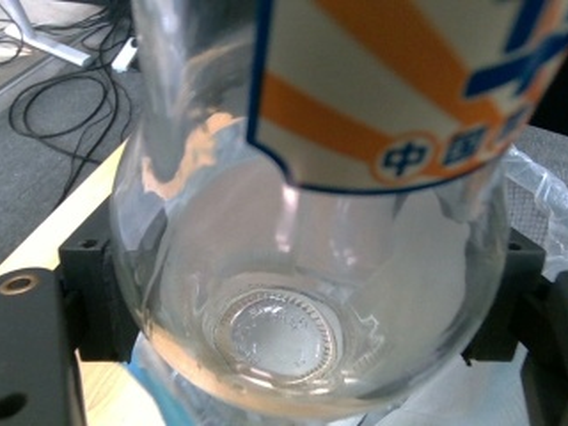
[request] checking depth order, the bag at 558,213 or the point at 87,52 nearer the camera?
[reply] the bag at 558,213
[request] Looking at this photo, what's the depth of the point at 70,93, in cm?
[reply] 159.1 cm
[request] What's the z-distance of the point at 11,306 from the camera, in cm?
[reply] 6.3 cm
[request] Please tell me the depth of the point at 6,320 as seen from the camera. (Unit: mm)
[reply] 61 mm
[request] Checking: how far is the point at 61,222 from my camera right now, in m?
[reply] 0.505 m
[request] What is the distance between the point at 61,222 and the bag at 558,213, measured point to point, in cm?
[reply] 53.6 cm
